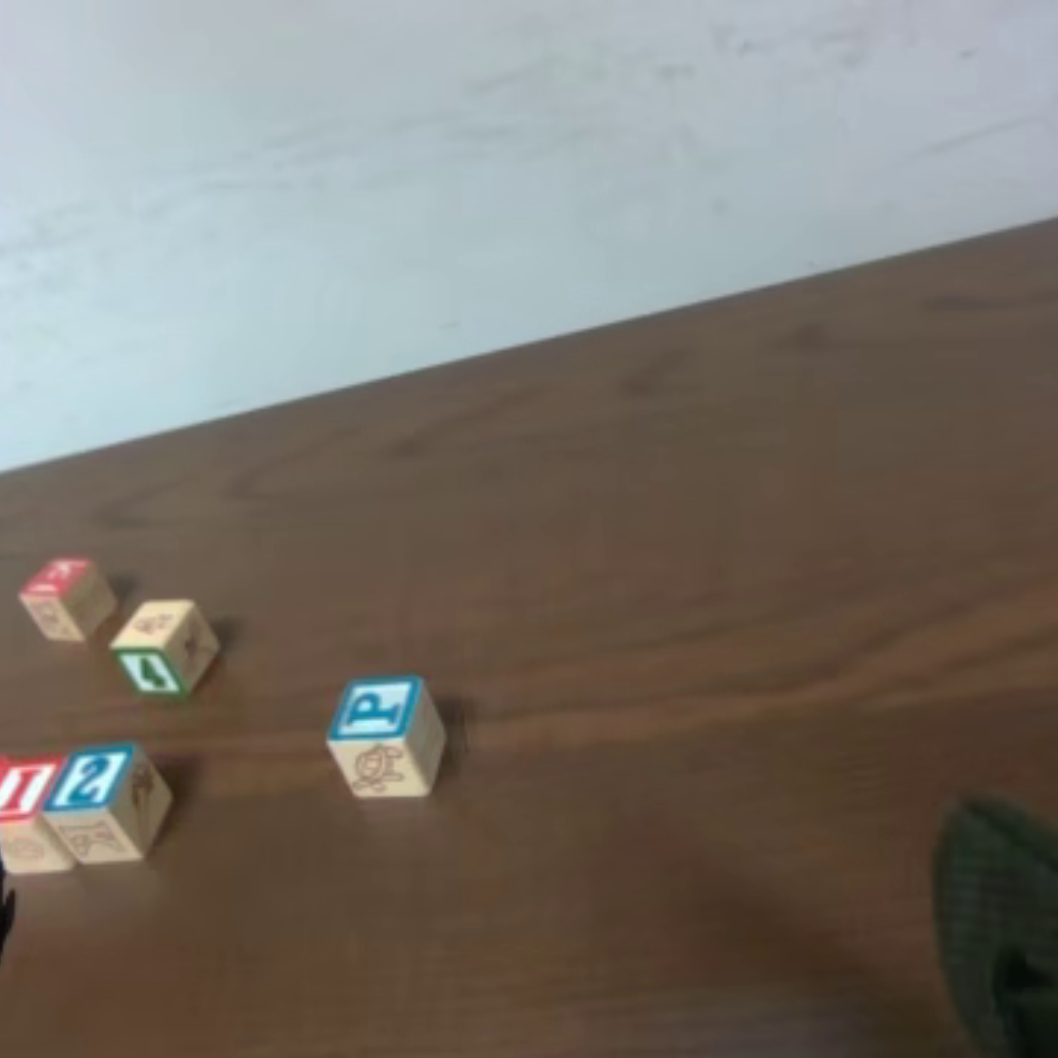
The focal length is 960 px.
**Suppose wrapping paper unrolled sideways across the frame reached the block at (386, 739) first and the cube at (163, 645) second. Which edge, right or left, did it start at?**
right

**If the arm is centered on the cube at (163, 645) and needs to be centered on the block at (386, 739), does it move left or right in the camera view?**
right

